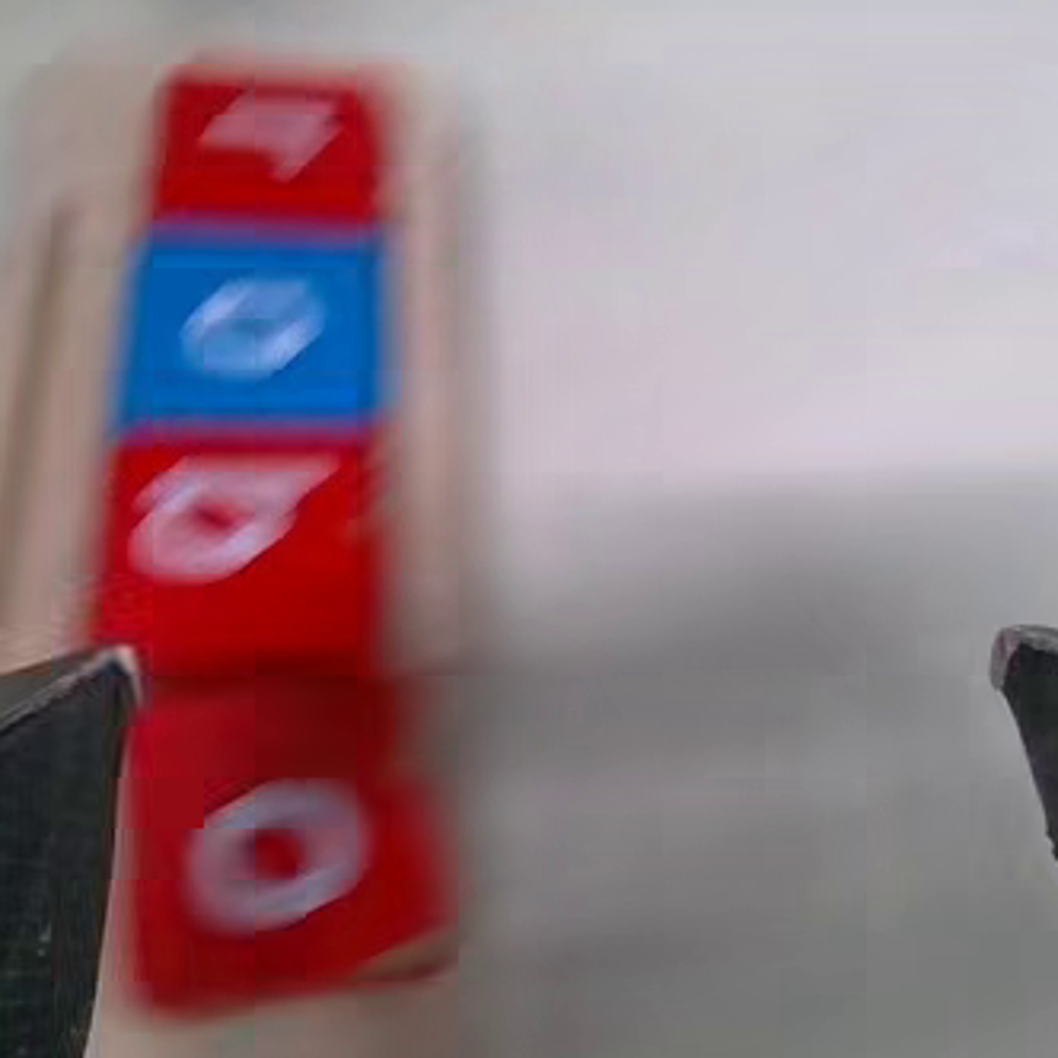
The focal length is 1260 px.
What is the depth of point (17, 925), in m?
0.074
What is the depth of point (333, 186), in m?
0.173
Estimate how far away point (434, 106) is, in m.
0.188
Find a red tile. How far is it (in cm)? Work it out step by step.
Position in the image: (256, 148)
Edge pixels: (159, 144), (379, 152)
Span in the image = √((379 - 159)² + (152 - 144)²) = 220 px
Physical span ≈ 3.1 cm
Depth = focal length × physical span / span in the image = 1260 × 3.1 / 220 = 17.8 cm
